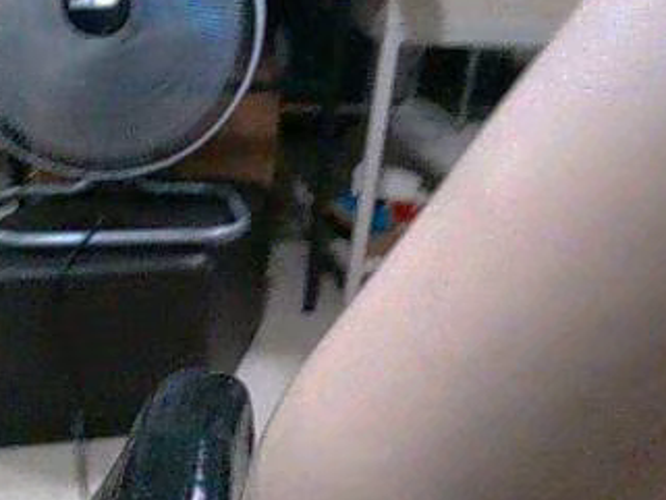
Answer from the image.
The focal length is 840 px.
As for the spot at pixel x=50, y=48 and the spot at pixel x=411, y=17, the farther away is the spot at pixel x=411, y=17.
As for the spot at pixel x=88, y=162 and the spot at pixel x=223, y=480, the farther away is the spot at pixel x=88, y=162.
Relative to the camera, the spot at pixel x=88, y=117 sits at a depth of 1.10 metres.
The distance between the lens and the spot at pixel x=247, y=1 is 1.11 metres.
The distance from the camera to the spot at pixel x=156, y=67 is 1.10 metres.
